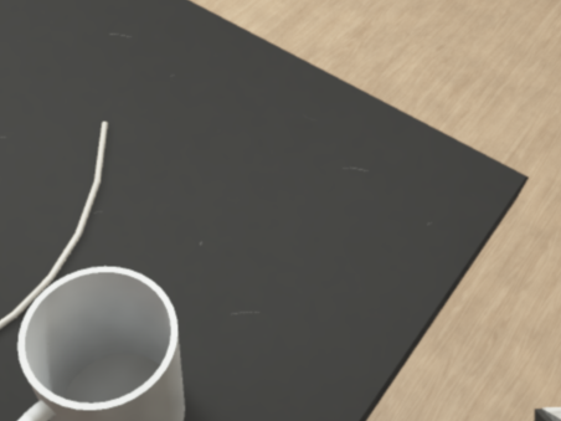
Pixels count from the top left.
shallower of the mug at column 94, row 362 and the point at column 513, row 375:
the mug at column 94, row 362
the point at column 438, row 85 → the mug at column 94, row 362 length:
1.273m
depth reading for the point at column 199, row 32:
0.612m
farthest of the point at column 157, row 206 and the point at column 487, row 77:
the point at column 487, row 77
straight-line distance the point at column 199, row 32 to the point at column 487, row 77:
1.103m
